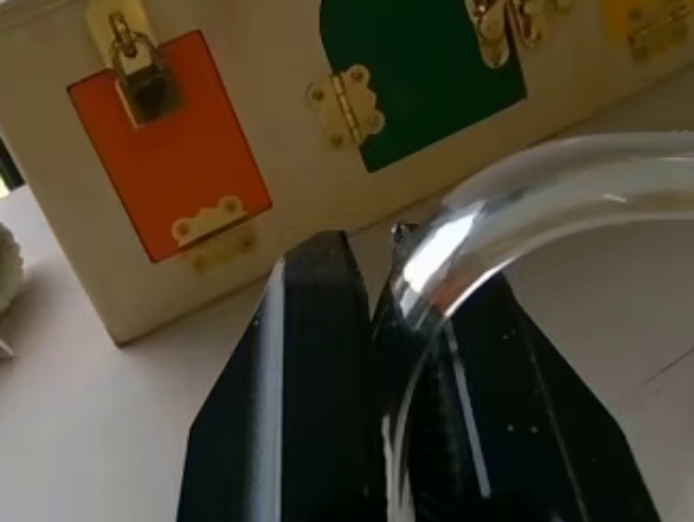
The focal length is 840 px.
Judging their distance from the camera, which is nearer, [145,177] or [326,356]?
[326,356]

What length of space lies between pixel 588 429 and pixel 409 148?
26.4cm

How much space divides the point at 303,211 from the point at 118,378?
0.091 metres

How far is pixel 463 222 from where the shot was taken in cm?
8.1

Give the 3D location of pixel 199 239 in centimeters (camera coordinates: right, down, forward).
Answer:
(-5.5, -0.8, 31.1)

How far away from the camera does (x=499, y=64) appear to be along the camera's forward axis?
32.3cm

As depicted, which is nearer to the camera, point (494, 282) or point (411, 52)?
point (494, 282)

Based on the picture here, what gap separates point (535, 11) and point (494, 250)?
25.9 centimetres

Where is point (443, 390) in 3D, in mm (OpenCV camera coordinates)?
(8, 10, 70)

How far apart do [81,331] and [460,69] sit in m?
0.178

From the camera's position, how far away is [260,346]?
72 millimetres

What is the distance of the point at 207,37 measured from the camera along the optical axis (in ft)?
0.916

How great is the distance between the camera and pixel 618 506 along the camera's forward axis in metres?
0.064

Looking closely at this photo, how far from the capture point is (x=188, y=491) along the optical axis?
0.065 metres

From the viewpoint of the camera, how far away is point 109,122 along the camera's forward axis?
11.04 inches

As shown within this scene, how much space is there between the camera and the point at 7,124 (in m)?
0.270

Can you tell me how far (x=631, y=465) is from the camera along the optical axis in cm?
6.8

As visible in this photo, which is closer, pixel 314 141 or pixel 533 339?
pixel 533 339

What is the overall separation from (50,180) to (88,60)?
0.144ft

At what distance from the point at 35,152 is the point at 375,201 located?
129 mm

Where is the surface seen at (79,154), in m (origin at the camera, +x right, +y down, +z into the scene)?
(-0.092, -0.037, 0.282)
